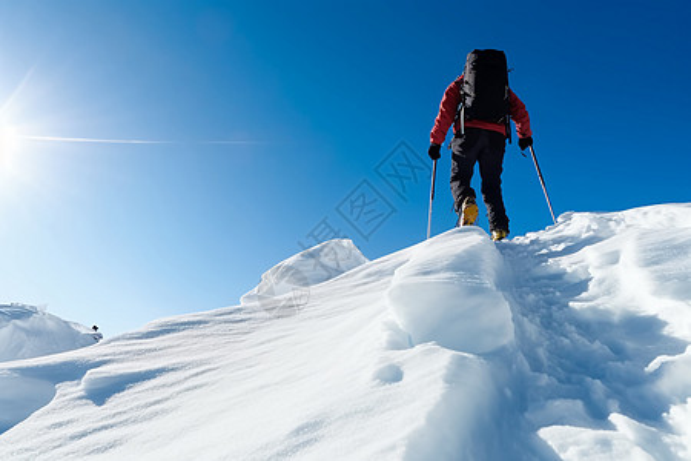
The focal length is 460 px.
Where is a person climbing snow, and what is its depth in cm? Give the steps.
Location: (479, 134)
Edge pixels: (482, 49), (492, 237)
Apparent size = √((492 - 482)² + (237 - 49)²) = 188 px
True size ≈ 165.7 cm
Depth = focal length · true size / apparent size = 460 · 165.7 / 188 = 405.4 cm
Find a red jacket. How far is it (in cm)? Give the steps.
Location: (452, 109)
Edge pixels: (436, 116), (528, 117)
Apparent size = √((528 - 436)² + (117 - 116)²) = 92 px
True size ≈ 86.0 cm
Depth = focal length · true size / apparent size = 460 · 86.0 / 92 = 430.0 cm
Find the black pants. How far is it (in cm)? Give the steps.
Location: (489, 169)
Edge pixels: (470, 128), (493, 229)
Apparent size = √((493 - 470)² + (229 - 128)²) = 104 px
True size ≈ 91.8 cm
Depth = focal length · true size / apparent size = 460 · 91.8 / 104 = 406.0 cm
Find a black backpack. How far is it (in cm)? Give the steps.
Location: (486, 86)
Edge pixels: (484, 120), (487, 49)
Apparent size = √((487 - 484)² + (120 - 49)²) = 71 px
True size ≈ 62.2 cm
Depth = focal length · true size / apparent size = 460 · 62.2 / 71 = 403.0 cm
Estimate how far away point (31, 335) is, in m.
6.140
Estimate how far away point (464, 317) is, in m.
1.667
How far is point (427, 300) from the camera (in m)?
1.728
